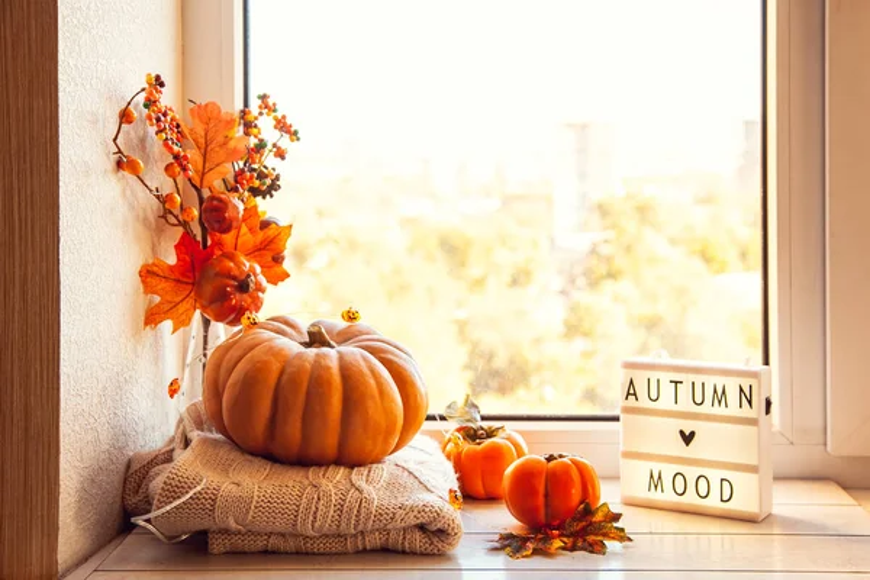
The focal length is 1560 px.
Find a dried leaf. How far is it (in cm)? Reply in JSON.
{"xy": [569, 534], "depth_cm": 139.6}
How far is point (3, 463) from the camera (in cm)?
127.7
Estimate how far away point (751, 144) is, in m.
1.69
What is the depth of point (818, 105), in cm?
163.1
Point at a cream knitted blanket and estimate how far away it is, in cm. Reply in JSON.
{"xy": [295, 498], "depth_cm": 133.9}
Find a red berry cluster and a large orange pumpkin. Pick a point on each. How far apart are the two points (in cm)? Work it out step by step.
Red berry cluster: pixel (166, 125), depth ≈ 148.1 cm
Large orange pumpkin: pixel (313, 392), depth ≈ 138.5 cm
Difference across the image ≈ 28.8 cm
Depth difference = 148.1 − 138.5 = 9.6 cm
Distance = √(difference across the image² + depth difference²) = √(28.8² + 9.6²) = 30.4 cm
